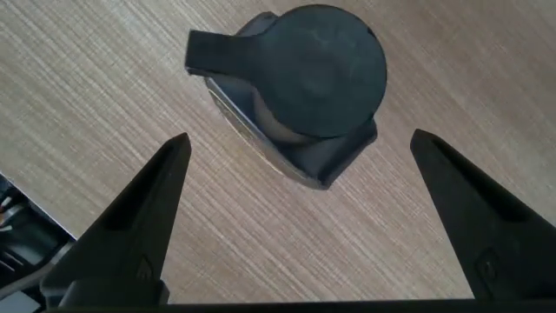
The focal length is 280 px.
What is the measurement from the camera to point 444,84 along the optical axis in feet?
0.714

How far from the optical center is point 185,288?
0.607ft

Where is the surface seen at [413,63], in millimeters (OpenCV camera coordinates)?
(104, -68, 215)

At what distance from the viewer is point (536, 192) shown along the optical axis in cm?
22.7

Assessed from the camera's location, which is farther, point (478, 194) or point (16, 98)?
point (16, 98)

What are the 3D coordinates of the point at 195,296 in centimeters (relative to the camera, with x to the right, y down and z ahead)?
(-5.3, 9.3, 18.6)

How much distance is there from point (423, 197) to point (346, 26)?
0.173 metres

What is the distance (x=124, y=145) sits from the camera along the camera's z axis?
183mm

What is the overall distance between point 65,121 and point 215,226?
115 mm

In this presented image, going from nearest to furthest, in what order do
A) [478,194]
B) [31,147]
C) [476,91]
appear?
[478,194] → [31,147] → [476,91]

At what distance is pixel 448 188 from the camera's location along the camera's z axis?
95mm

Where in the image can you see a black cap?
(317,69)

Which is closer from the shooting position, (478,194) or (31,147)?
(478,194)

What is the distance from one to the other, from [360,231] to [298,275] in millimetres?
54

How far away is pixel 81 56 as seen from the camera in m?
0.182

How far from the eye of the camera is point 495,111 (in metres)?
0.223

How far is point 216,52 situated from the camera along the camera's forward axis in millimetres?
83

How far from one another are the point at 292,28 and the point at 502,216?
0.075 metres
